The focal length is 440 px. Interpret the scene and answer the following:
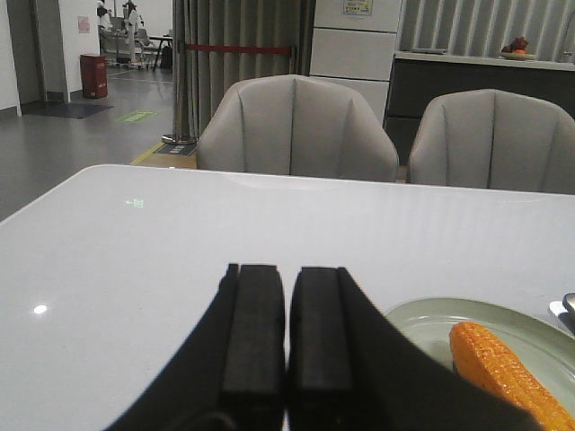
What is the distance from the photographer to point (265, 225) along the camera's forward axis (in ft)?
2.123

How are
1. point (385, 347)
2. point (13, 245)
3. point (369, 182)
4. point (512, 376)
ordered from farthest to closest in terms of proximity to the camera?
point (369, 182) → point (13, 245) → point (512, 376) → point (385, 347)

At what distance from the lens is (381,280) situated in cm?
51.9

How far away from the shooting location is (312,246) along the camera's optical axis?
23.25 inches

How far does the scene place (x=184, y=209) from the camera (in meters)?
0.685

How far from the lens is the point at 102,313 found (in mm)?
430

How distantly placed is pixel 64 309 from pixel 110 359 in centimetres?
9.6

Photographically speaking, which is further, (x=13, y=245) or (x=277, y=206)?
(x=277, y=206)

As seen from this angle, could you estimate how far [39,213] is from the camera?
632 millimetres

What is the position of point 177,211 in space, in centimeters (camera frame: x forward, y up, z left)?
(67.5, -2.4, 17.0)

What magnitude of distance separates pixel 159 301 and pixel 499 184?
99.7cm

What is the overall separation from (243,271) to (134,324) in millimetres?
351

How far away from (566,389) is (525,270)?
0.740 feet

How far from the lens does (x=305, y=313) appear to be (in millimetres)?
96

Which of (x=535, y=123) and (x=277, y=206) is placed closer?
(x=277, y=206)

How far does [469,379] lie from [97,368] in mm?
295

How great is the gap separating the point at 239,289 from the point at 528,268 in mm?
574

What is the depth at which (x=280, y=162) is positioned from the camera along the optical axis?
45.23 inches

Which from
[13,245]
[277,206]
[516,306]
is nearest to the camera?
[516,306]

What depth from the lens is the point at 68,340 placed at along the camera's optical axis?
1.284 ft

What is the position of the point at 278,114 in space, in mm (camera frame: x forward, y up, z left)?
(1132, 209, 24)

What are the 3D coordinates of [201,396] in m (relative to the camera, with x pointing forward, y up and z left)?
(0.067, -0.030, 0.013)

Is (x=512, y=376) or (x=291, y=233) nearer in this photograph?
(x=512, y=376)
